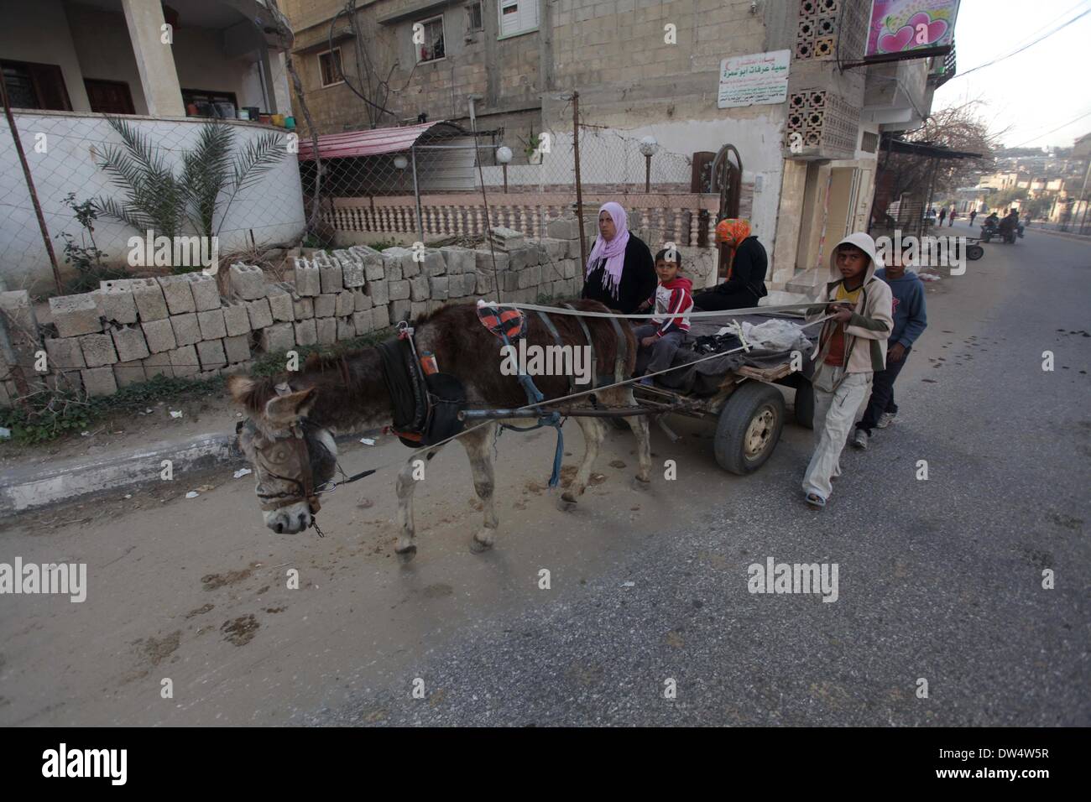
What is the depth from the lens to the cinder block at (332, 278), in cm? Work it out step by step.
Opposite edges: (333, 259), (333, 293)
Real size parallel to the image plane ≈ 36.9 cm
Apparent size = 293 - 259 = 34 px
Focal length ≈ 550 px
Distance from the camera = focal length × real size / apparent size = 550 × 36.9 / 34 = 596.9 cm
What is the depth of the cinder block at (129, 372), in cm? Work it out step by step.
Opposite edges: (115, 377), (145, 370)
Real size parallel to the image plane ≈ 27.9 cm
Apparent size = √((145 - 115)² + (377 - 370)²) = 31 px
Distance from the camera = focal length × real size / apparent size = 550 × 27.9 / 31 = 495.0 cm
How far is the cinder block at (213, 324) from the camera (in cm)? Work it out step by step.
Opposite edges: (209, 310), (214, 339)
Real size parallel to the image plane ≈ 28.5 cm
Apparent size = √((214 - 209)² + (339 - 310)²) = 29 px
Distance from the camera = focal length × real size / apparent size = 550 × 28.5 / 29 = 540.5 cm
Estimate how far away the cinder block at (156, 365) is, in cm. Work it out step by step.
Opposite edges: (144, 368), (170, 363)
Real size parallel to the image plane ≈ 24.8 cm
Apparent size = √((170 - 144)² + (368 - 363)²) = 26 px
Distance from the camera = focal length × real size / apparent size = 550 × 24.8 / 26 = 524.6 cm
